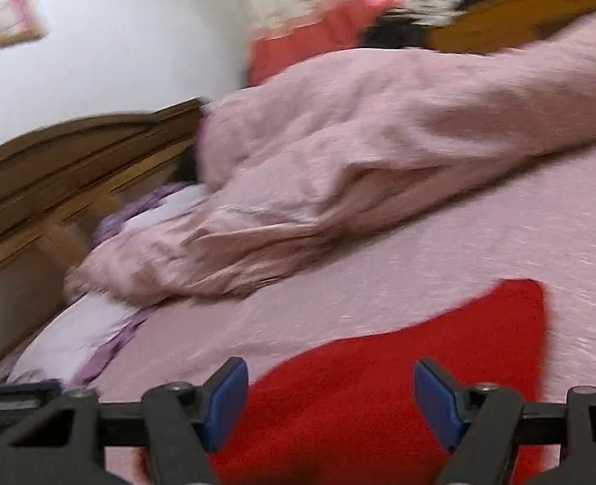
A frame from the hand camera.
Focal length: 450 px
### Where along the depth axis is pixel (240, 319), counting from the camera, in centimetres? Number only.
68.5

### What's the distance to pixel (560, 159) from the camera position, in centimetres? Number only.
58.0

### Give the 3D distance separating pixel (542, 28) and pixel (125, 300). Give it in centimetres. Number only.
219.5

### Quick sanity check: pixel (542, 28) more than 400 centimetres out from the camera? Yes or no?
no

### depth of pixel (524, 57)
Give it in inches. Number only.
23.5

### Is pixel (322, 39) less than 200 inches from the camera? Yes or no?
yes

